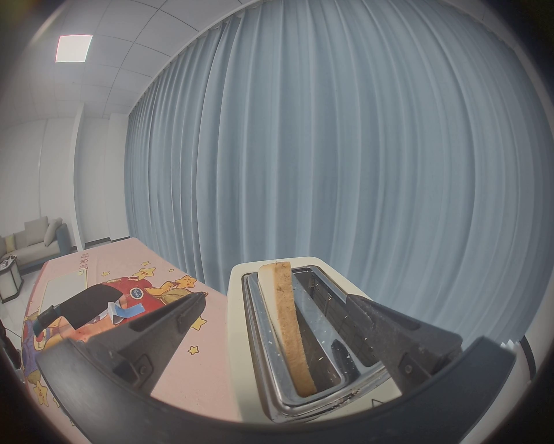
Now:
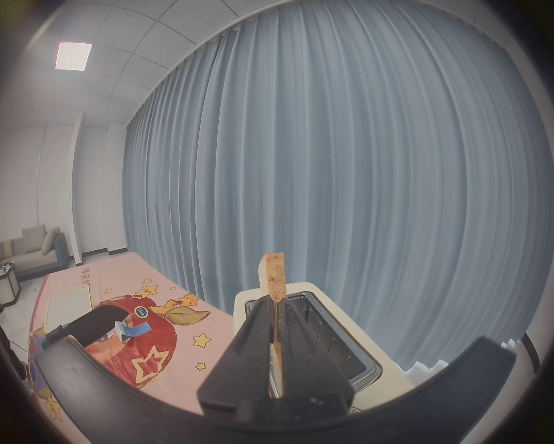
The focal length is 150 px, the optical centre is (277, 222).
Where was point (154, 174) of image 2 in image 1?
[155, 161]
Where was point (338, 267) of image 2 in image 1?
[342, 253]
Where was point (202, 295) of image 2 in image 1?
[203, 280]
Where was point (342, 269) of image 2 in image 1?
[346, 256]
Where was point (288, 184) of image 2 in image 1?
[292, 166]
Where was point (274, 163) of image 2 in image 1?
[278, 145]
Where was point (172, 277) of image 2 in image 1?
[173, 263]
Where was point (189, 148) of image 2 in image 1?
[191, 133]
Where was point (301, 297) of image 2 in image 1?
[306, 272]
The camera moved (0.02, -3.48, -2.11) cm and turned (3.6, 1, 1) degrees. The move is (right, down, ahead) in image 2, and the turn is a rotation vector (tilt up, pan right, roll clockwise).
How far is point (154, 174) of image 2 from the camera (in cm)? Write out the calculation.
Match in image 1: (155, 161)
Lens distortion: too large to triangulate
Estimated depth ≈ 134.1 cm
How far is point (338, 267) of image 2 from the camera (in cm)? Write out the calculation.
Match in image 1: (342, 253)
Lens distortion: small
Without the rotation = (342, 253) rotated by (-3.6, -1, -1) degrees = (340, 262)
Disparity in y = 262 - 267 = -5 px, too small to triangulate
Estimated depth ≈ 67.0 cm
